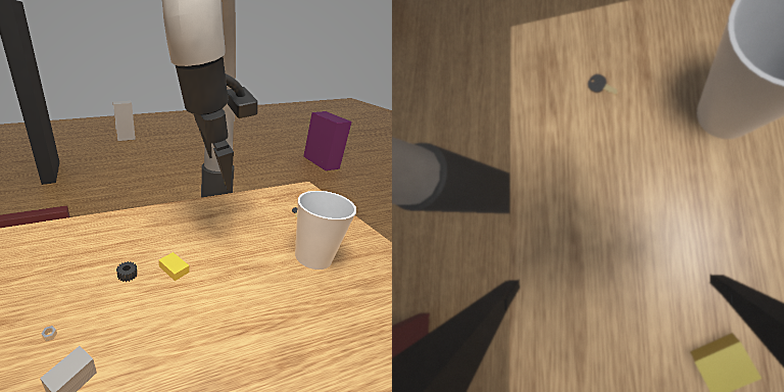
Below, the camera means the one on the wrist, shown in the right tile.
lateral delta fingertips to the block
right by 10.7cm

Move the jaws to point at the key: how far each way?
left by 0.1cm, up by 15.8cm

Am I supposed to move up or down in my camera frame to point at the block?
down

